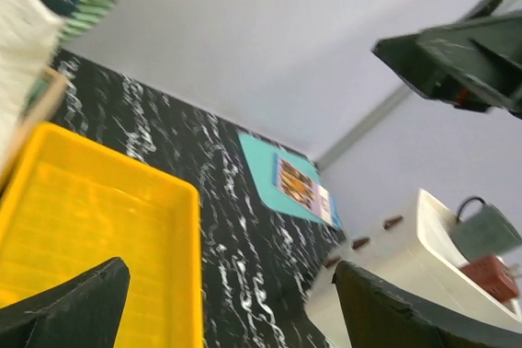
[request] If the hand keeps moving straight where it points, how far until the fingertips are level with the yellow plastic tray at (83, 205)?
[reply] 260mm from the fingertips.
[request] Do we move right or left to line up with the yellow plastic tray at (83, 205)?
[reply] Left for the yellow plastic tray at (83, 205).
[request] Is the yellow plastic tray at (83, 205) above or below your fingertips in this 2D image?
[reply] The yellow plastic tray at (83, 205) appears above the fingertips in the 2D image.
